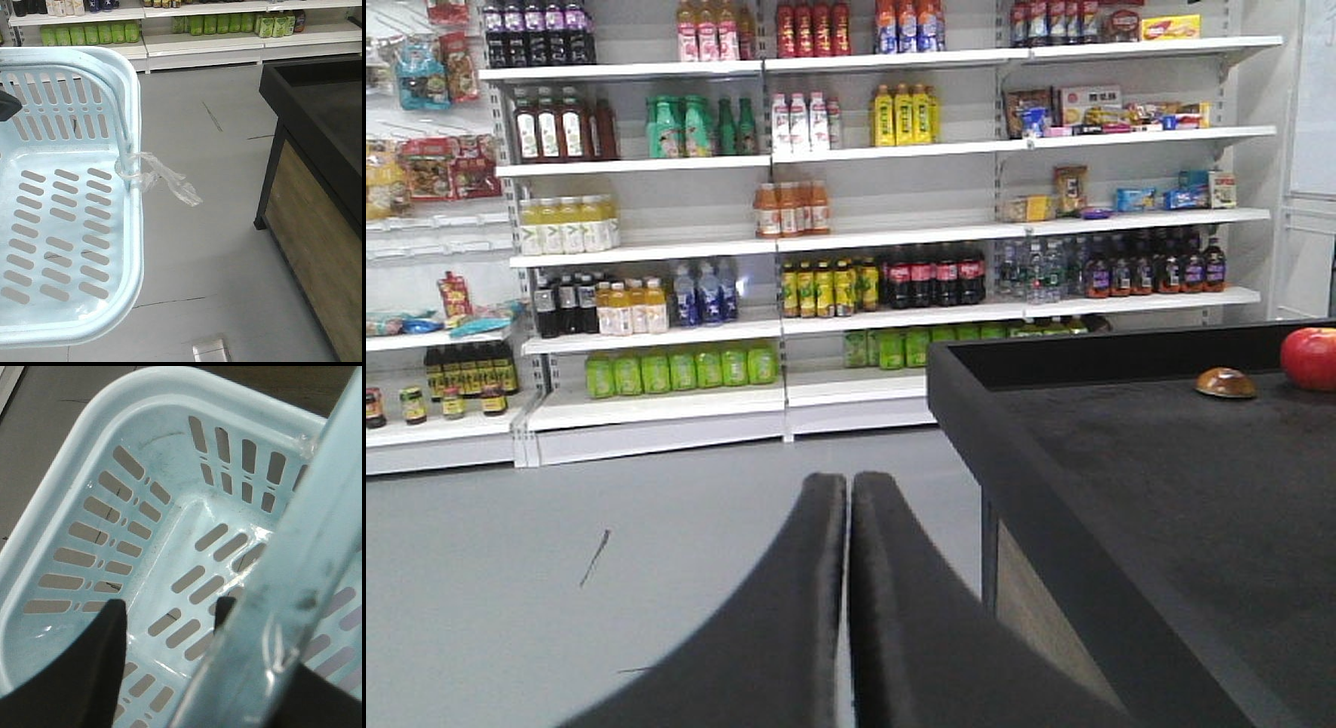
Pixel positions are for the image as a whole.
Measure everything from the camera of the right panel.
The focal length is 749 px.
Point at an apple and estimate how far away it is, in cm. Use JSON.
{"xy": [1309, 360], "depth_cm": 101.1}
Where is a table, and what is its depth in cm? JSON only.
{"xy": [1154, 502], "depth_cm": 73.5}
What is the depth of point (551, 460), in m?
2.60
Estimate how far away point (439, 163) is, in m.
2.66
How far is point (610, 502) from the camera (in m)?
2.30
